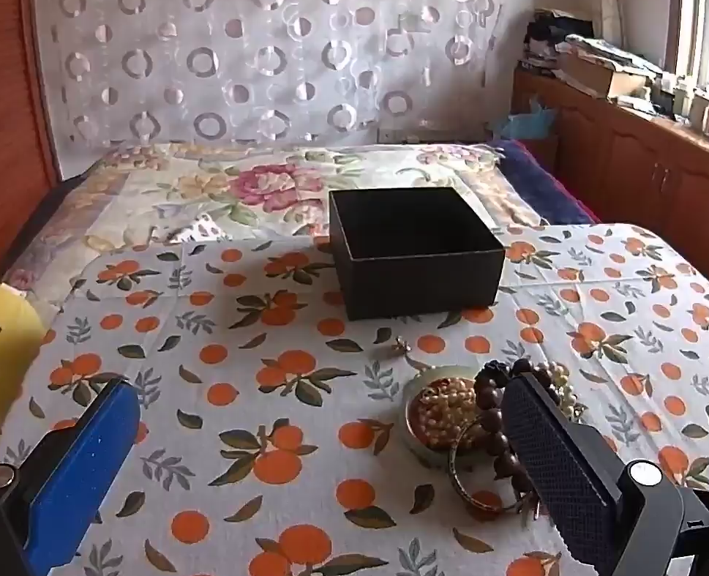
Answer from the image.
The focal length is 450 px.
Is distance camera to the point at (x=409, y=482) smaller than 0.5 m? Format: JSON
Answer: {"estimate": true}
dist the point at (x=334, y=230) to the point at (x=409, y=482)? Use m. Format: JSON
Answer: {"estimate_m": 0.23}
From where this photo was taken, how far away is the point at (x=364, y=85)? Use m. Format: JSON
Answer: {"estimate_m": 2.06}
